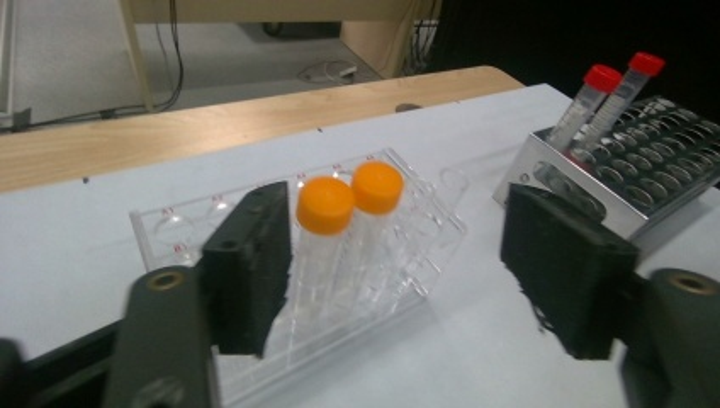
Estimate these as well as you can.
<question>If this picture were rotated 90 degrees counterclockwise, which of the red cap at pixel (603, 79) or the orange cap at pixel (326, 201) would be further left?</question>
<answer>the red cap</answer>
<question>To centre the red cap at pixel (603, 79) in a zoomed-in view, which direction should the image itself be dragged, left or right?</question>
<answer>left</answer>
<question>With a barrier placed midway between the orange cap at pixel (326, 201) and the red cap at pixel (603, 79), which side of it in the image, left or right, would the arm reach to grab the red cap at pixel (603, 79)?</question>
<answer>right</answer>
